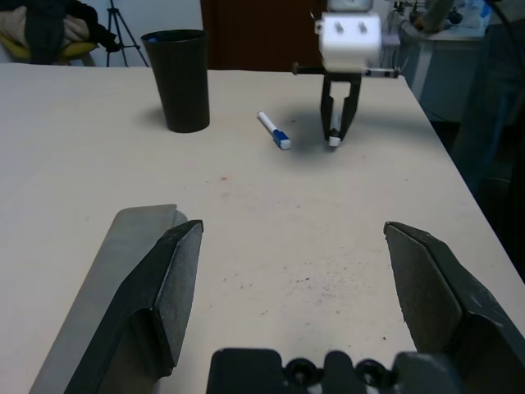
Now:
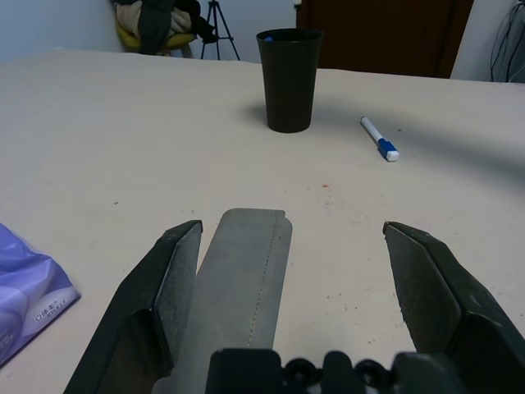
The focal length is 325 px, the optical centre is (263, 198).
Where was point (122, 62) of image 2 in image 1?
[4, 73]
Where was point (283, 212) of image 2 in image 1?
[175, 205]
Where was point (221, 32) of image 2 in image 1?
[125, 40]
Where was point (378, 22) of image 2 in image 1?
[280, 26]
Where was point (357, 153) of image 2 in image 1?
[254, 145]
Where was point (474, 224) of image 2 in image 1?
[354, 195]
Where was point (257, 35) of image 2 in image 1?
[143, 37]
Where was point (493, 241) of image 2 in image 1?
[369, 208]
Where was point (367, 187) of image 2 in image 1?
[263, 175]
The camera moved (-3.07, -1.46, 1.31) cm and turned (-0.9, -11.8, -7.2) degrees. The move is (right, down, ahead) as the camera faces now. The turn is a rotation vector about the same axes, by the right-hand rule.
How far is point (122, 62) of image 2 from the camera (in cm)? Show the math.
In image 1: (4, 73)
Lens distortion: small
With the camera's turn undone = (4, 73) rotated by (0.9, 11.8, 7.2) degrees = (113, 59)
Disparity in x = 113 - 122 = -9 px, too small to triangulate
Depth by eye ≈ 78.6 cm
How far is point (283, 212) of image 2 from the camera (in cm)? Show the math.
In image 1: (175, 205)
Lens distortion: small
With the camera's turn undone = (175, 205) rotated by (0.9, 11.8, 7.2) degrees = (244, 193)
Disparity in x = 244 - 283 = -39 px
Pixels from centre = 244 - 263 = -19 px
Depth = (focal length * move right - pixels from centre * move ahead) / disparity = (325 * (-3.07) - (-19) * 1.31) / (-39) = (-997.75 - (-24.89)) / (-39) = -972.86 / (-39) = 24.9 cm
